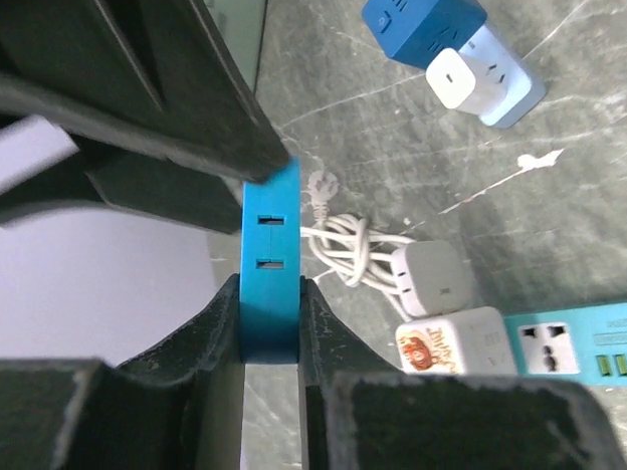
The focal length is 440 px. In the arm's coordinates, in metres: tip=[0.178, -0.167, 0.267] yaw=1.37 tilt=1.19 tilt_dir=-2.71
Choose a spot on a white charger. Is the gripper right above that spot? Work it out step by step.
White charger: pixel (433, 274)
Spot straight below the gripper: (596, 252)
Gap right in the image ≈ -0.086 m
Gap up in the image ≈ -0.020 m
Image right, in the arm's axes = (cos(yaw), sin(yaw)) = (cos(1.37), sin(1.37)) = (0.199, 0.980)
Image up, in the arm's axes = (-sin(yaw), cos(yaw)) = (-0.980, 0.199)
Move = gap right × image right + gap up × image up = -0.086 × (0.199, 0.980) + (-0.020) × (-0.980, 0.199) = (0.002, -0.088) m
Goal = tip + move = (0.178, -0.167) + (0.002, -0.088) = (0.180, -0.255) m
Distance to move = √(0.002² + (-0.088)²) = 0.088 m
Lined up (within 0.02 m)? 0.088 ≥ 0.02, so no
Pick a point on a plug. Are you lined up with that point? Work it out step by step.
Plug: pixel (270, 240)
Spot straight below the gripper: (596, 252)
Gap right in the image ≈ 0.023 m, ignoring height (the point only appears left of the landing spot because of the viewpoint)
Gap up in the image ≈ 0.017 m
Image right, in the arm's axes = (cos(yaw), sin(yaw)) = (cos(1.37), sin(1.37)) = (0.199, 0.980)
Image up, in the arm's axes = (-sin(yaw), cos(yaw)) = (-0.980, 0.199)
Move = gap right × image right + gap up × image up = 0.023 × (0.199, 0.980) + 0.017 × (-0.980, 0.199) = (-0.012, 0.026) m
Goal = tip + move = (0.178, -0.167) + (-0.012, 0.026) = (0.166, -0.141) m
Distance to move = √((-0.012)² + 0.026²) = 0.029 m
Lined up (within 0.02 m)? 0.029 ≥ 0.02, so no
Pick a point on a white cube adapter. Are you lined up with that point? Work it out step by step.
White cube adapter: pixel (447, 343)
Spot straight below the gripper: (596, 252)
Gap right in the image ≈ -0.050 m
Gap up in the image ≈ -0.060 m
Image right, in the arm's axes = (cos(yaw), sin(yaw)) = (cos(1.37), sin(1.37)) = (0.199, 0.980)
Image up, in the arm's axes = (-sin(yaw), cos(yaw)) = (-0.980, 0.199)
Move = gap right × image right + gap up × image up = -0.050 × (0.199, 0.980) + (-0.060) × (-0.980, 0.199) = (0.049, -0.061) m
Goal = tip + move = (0.178, -0.167) + (0.049, -0.061) = (0.227, -0.228) m
Distance to move = √(0.049² + (-0.061)²) = 0.078 m
Lined up (within 0.02 m)? 0.078 ≥ 0.02, so no
